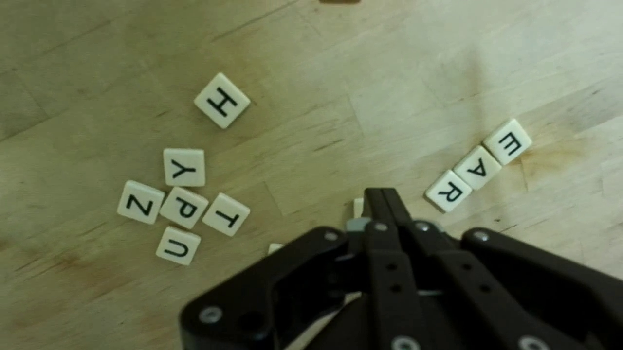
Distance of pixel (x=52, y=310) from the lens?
The estimated depth of pixel (x=52, y=310) from the camera is 20.4 cm.
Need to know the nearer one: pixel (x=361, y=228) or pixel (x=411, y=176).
Weighing pixel (x=361, y=228) against pixel (x=411, y=176) for camera distance, the nearer is pixel (x=361, y=228).
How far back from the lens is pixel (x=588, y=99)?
The camera depth at pixel (x=588, y=99) is 18.3 cm.
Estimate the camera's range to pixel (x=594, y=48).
The depth of pixel (x=594, y=48) is 17.3 cm.
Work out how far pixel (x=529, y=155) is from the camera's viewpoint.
The photo places pixel (x=529, y=155) at a depth of 19.3 cm.
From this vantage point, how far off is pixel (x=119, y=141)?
The estimated depth of pixel (x=119, y=141) from the camera is 17.1 cm.
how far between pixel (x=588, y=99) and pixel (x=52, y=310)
From pixel (x=588, y=99) to pixel (x=52, y=310) it is 31.3 cm.
